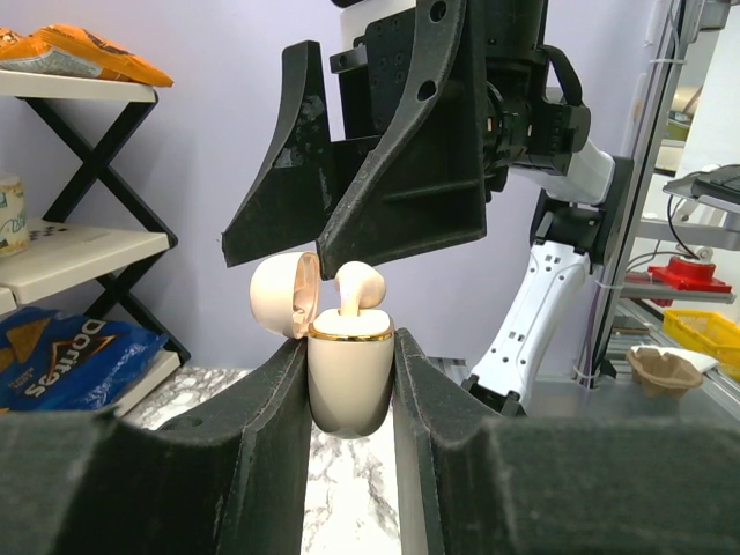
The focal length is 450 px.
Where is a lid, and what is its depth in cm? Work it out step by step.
Pixel: (283, 288)
Edges: (285, 253), (285, 335)
Apparent span = 335 - 253 = 82 px
Actual span ≈ 2.4 cm
Distance from the camera = focal length * actual span / apparent span = 450 * 2.4 / 82 = 13.2 cm
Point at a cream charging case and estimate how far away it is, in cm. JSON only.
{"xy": [350, 347], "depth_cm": 11.8}
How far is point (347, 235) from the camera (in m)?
0.16
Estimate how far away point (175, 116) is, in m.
0.68
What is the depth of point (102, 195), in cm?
70.1
